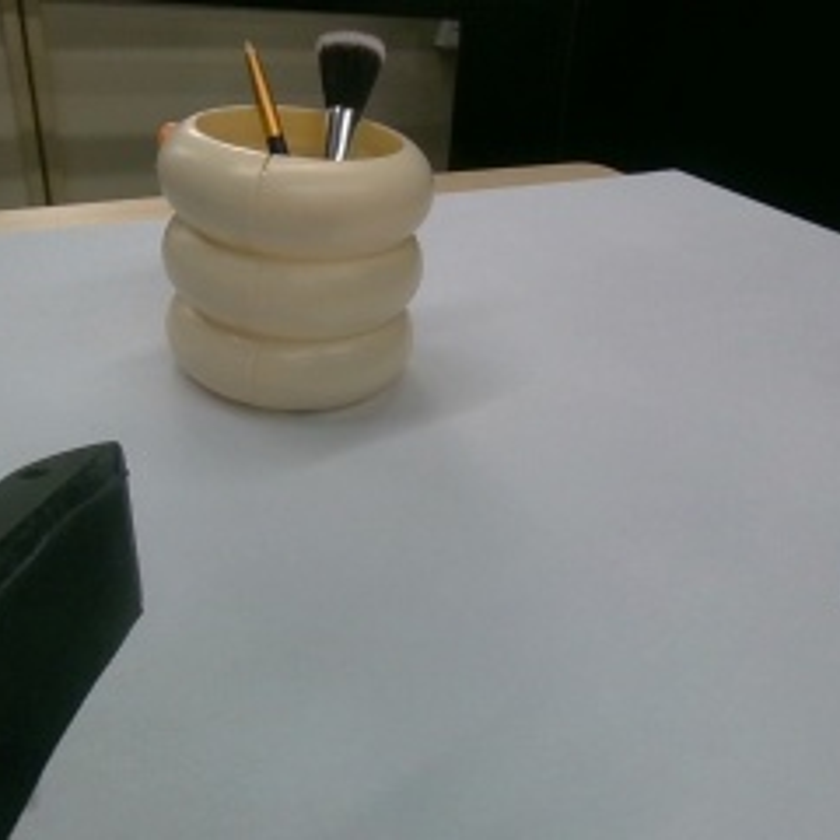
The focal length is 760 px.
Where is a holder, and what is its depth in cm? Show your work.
Position in the image: (295, 257)
Endpoints: (162, 257), (418, 257)
Size in the image = 418 - 162 = 256 px
Real size ≈ 9.6 cm
Depth = focal length × real size / size in the image = 760 × 9.6 / 256 = 28.5 cm
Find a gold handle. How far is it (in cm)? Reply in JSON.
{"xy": [264, 99], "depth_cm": 30.4}
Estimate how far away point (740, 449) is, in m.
0.323
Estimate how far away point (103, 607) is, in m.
0.083
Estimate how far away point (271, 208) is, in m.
0.253
